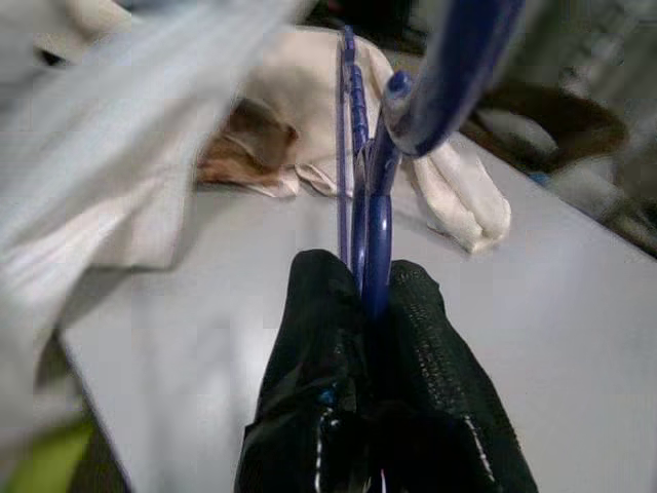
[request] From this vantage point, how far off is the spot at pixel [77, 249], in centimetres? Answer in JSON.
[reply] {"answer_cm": 23.6}
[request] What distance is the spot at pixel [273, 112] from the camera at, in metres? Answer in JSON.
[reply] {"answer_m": 0.367}
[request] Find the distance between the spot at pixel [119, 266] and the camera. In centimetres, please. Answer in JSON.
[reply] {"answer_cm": 24.7}
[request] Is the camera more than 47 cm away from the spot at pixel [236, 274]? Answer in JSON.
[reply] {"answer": false}
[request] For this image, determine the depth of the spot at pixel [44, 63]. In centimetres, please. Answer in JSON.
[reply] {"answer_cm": 32.2}
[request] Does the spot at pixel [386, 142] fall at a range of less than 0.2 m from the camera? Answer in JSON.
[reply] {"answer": true}
